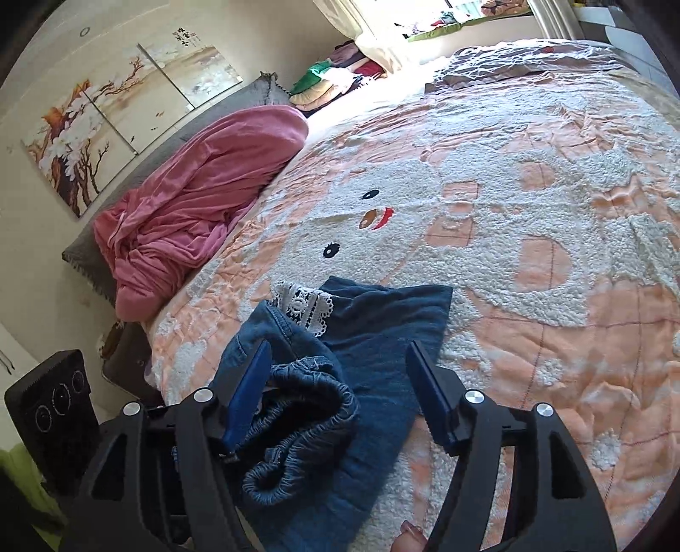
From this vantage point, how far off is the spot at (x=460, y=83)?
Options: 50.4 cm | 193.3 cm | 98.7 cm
50.4 cm
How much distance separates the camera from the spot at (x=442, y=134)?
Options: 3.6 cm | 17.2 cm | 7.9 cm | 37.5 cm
37.5 cm
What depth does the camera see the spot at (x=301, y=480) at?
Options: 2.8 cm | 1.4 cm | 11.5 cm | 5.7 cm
11.5 cm
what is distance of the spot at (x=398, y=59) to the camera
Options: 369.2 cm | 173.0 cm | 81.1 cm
173.0 cm
